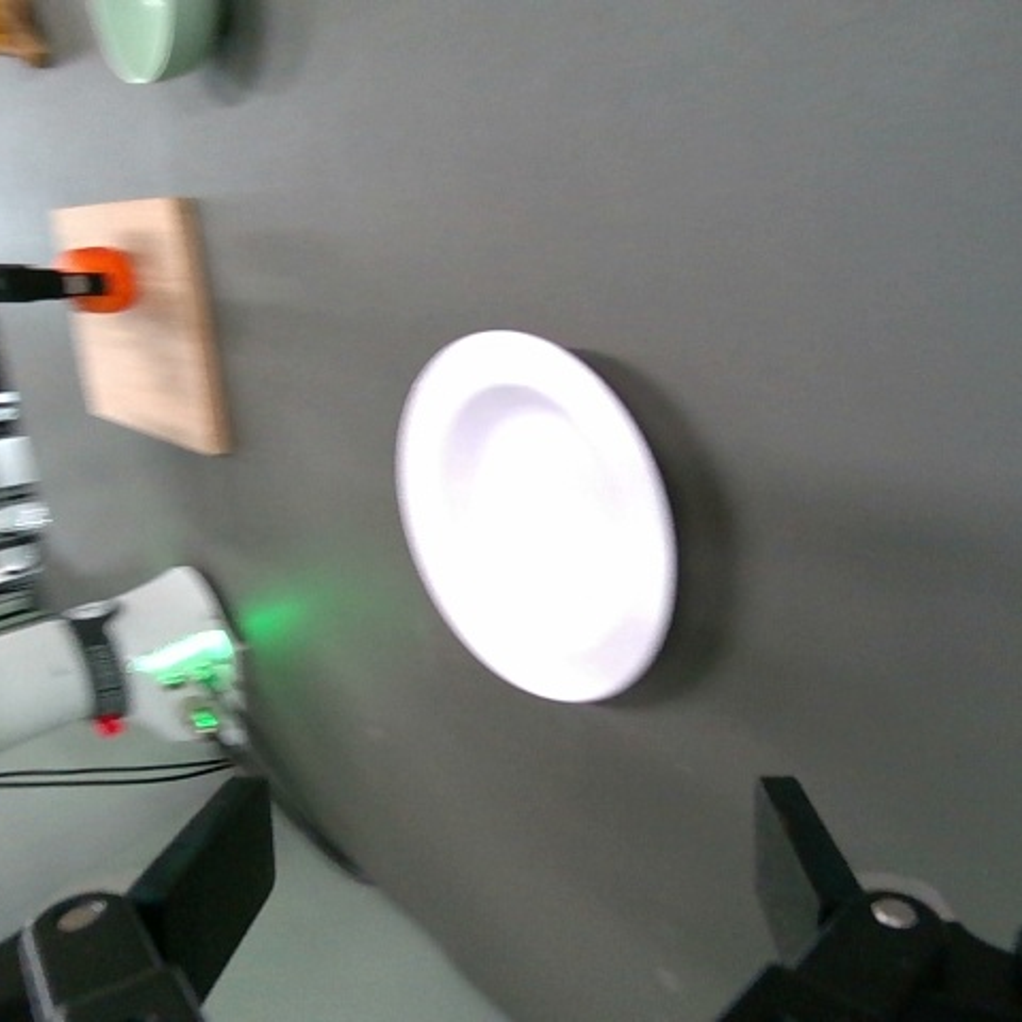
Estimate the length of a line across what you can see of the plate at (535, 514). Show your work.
Actual span: about 21.7 cm
Opposite edges: (457, 342), (618, 692)
Apparent span = sqrt((618 - 457)^2 + (692 - 342)^2) = 385 px
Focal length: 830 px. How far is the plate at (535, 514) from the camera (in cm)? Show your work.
Depth = focal length * actual span / apparent span = 830 * 21.7 / 385 = 46.8 cm
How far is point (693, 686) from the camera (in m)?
0.458
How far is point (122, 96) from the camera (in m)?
0.778
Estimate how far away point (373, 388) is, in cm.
60.5
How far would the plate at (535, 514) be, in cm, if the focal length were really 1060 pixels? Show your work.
Depth = focal length * actual span / apparent span = 1060 * 21.7 / 385 = 59.7 cm
